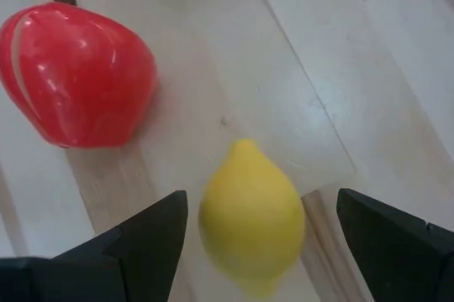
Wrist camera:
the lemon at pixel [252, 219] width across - 4.6 cm.
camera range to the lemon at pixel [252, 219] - 9.9 cm.
